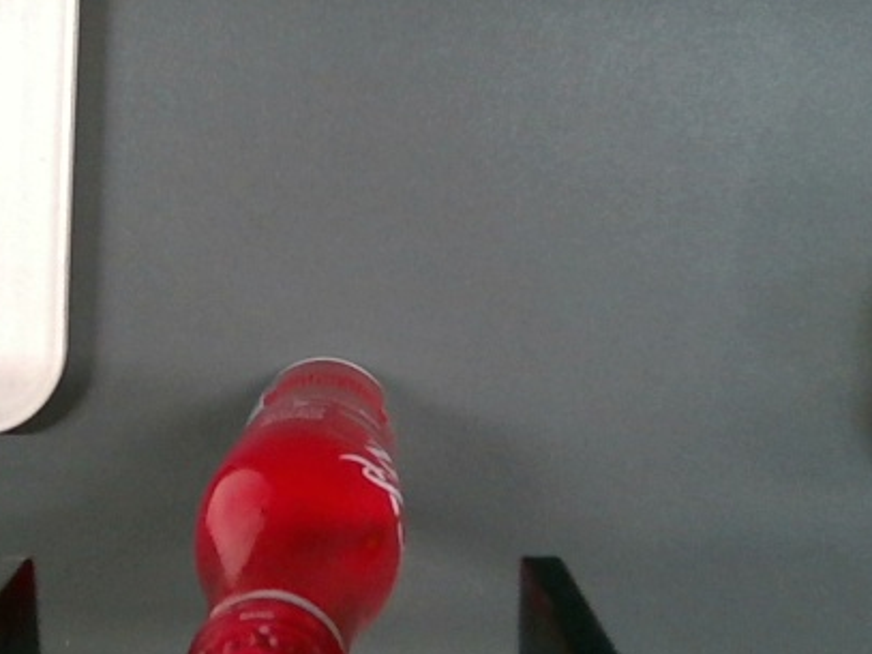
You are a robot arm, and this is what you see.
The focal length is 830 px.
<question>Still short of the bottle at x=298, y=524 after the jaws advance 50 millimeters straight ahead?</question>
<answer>no</answer>
